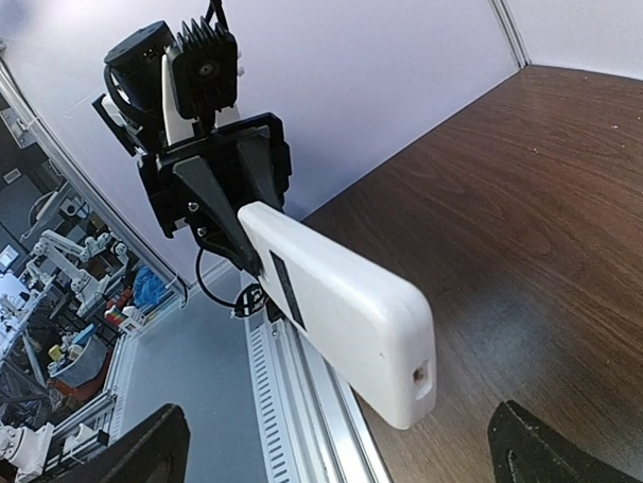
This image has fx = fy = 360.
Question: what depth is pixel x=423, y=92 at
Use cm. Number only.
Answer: 73.3

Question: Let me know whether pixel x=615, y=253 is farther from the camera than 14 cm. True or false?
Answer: True

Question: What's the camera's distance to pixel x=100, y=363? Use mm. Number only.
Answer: 1556

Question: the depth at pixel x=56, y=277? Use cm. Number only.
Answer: 310.9

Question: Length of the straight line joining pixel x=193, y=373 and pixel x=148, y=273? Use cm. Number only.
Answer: 45.4

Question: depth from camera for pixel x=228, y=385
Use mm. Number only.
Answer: 484

